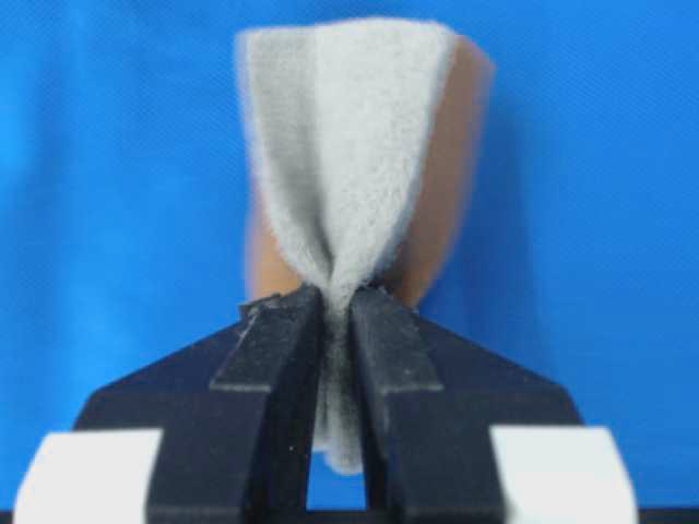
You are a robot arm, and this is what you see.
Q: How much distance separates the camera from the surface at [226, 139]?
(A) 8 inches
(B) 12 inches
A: (A)
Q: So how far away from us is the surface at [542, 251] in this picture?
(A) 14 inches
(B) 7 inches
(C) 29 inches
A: (B)
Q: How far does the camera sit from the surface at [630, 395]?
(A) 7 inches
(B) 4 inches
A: (A)
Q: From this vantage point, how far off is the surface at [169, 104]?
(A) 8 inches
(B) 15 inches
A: (A)
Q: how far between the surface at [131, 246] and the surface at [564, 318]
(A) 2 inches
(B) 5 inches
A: (B)
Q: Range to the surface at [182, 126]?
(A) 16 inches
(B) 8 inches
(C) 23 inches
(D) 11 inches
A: (B)
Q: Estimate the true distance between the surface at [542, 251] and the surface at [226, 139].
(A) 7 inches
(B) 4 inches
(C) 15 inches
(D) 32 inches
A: (B)
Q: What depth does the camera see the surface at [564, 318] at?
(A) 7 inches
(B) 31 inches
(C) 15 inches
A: (A)
